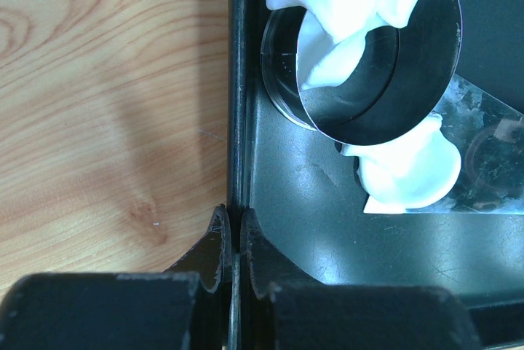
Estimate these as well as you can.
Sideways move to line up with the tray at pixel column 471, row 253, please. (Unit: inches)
6.1 inches to the right

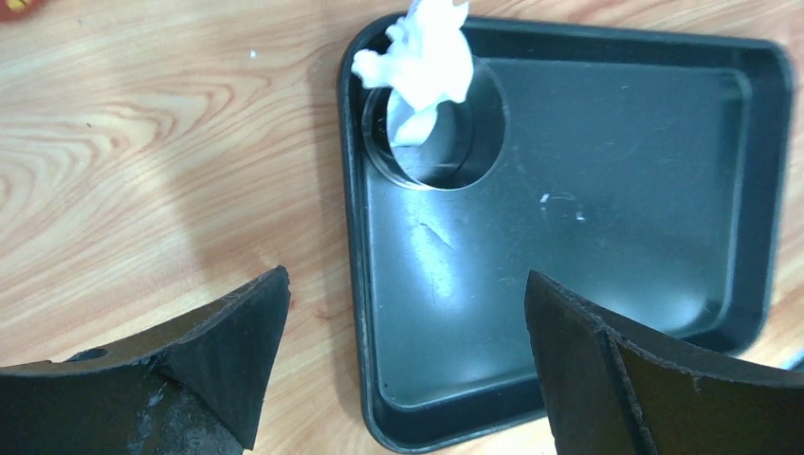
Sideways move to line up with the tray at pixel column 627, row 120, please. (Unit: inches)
6.0 inches to the right

